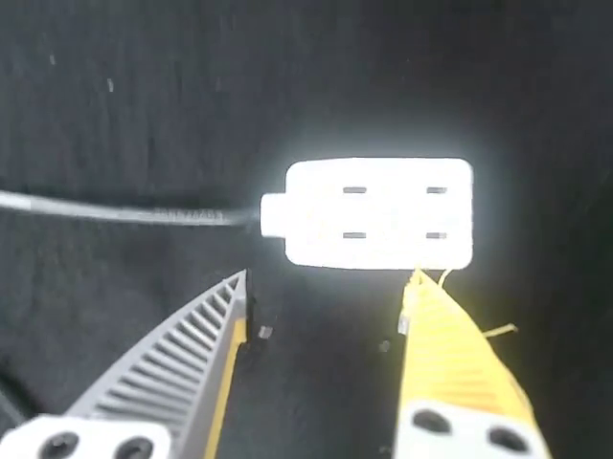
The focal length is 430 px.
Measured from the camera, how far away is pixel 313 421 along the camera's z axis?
146 millimetres

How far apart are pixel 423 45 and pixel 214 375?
10.8 cm

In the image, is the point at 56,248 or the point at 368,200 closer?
the point at 368,200

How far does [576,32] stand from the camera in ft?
0.42

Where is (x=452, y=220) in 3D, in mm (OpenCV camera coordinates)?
(43, -1, 120)

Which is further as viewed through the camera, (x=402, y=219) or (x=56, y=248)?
(x=56, y=248)

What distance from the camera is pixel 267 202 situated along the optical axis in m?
0.13

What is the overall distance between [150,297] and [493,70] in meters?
0.13

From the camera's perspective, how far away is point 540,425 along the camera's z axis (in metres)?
0.15

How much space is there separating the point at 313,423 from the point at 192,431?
8.0 cm

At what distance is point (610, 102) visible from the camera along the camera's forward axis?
0.430ft

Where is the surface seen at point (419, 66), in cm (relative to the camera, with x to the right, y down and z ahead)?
(3.7, -4.7, 13.0)

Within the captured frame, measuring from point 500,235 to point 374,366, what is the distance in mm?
58

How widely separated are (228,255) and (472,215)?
0.08 m

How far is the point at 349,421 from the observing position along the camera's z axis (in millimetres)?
146

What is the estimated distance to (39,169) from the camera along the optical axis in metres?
0.14

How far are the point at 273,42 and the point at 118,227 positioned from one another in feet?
0.24

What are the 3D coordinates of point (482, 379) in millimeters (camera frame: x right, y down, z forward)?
(37, 31, 86)

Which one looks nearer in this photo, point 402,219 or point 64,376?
point 402,219

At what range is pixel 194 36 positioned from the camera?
130 mm

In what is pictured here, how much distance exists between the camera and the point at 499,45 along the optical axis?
0.424ft
